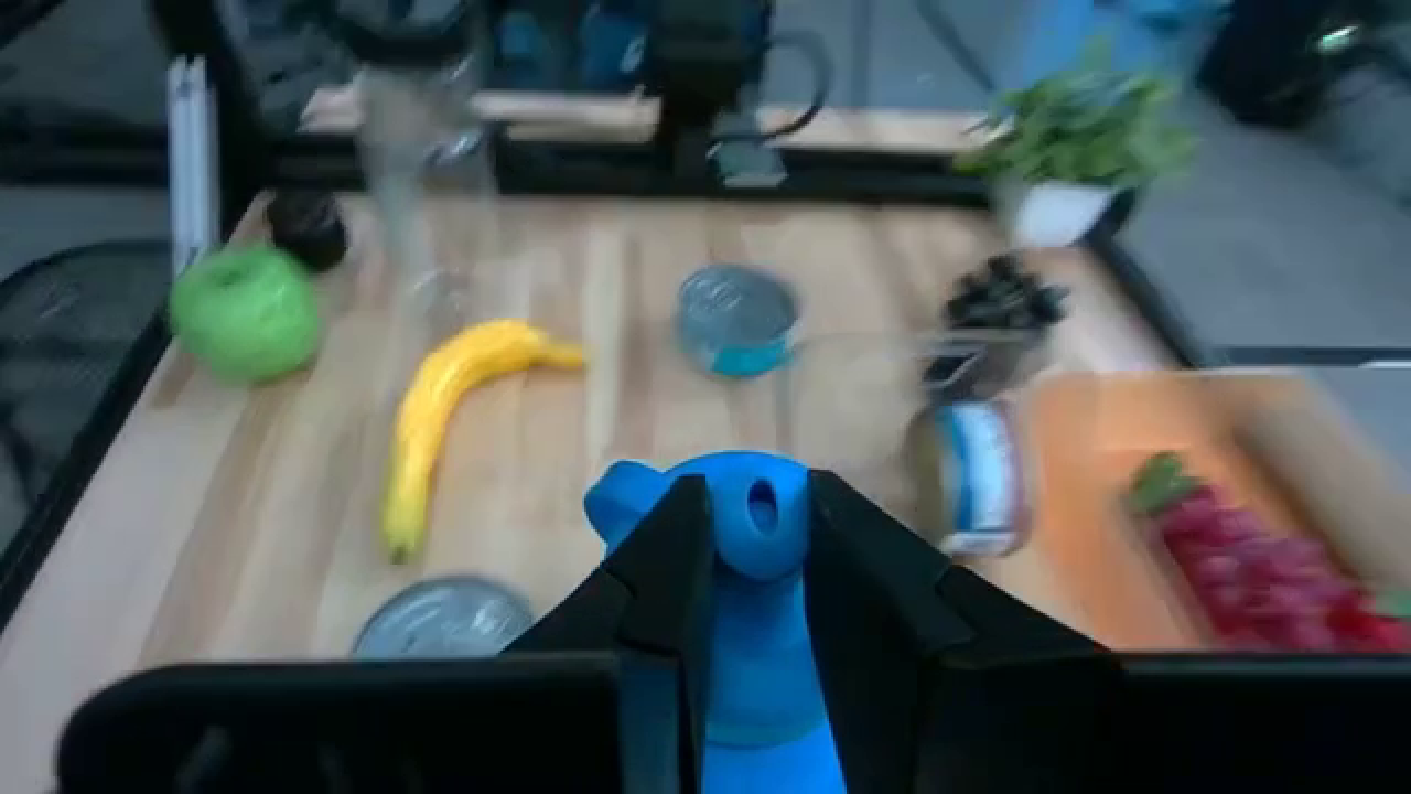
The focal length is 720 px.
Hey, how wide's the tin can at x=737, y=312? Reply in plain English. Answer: Something like 80 millimeters.
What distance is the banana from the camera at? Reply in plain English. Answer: Estimated at 458 millimeters.
